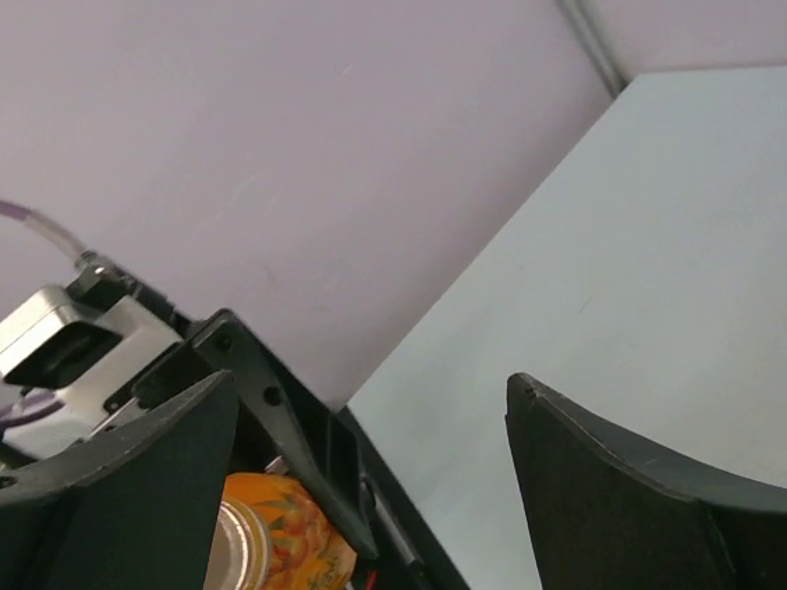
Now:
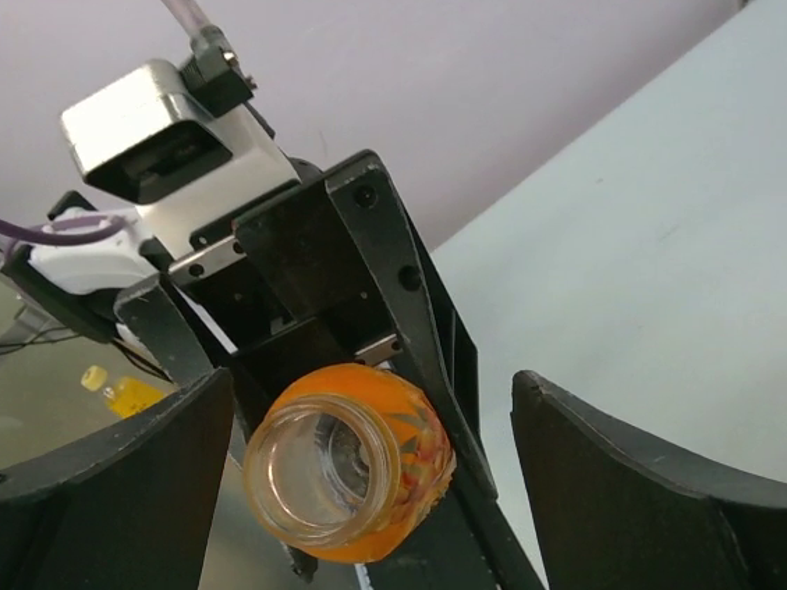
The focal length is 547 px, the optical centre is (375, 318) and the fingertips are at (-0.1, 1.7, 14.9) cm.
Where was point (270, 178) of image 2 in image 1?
[159, 345]
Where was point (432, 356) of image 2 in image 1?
[300, 451]
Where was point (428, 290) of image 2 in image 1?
[290, 401]
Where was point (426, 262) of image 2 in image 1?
[289, 380]
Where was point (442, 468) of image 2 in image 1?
[319, 539]
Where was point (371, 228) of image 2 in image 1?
[234, 366]
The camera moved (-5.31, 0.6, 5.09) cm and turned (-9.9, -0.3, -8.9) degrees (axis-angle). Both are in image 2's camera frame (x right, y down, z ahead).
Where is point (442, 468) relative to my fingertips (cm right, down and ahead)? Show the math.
Same point in image 1: (319, 539)
Lens distortion: small
Corrected for the turn = (319, 539) rotated by (9.9, 0.3, 8.9) degrees = (300, 425)
Disparity in x = 300 - 442 = -142 px
Pixels from centre = 300 - 375 = -75 px
Depth = (focal length * move right - pixels from centre * move ahead) / disparity = (547 * (-5.31) - (-75) * 5.09) / (-142) = (-2904.57 - (-381.75)) / (-142) = -2522.82 / (-142) = 17.8 cm
Right of the camera = (x - centre x) * depth / focal length = (442 - 375) * 17.8 / 547 = 2.2 cm
Down from the camera = (y - centre y) * depth / focal length = (468 - 318) * 17.8 / 547 = 4.9 cm
From the fingertips = (right, down, depth) - fingertips = (2.2, 4.9, 17.8) - (-0.1, 1.7, 14.9) = (2.3, 3.2, 2.9) cm
Between the fingers? no
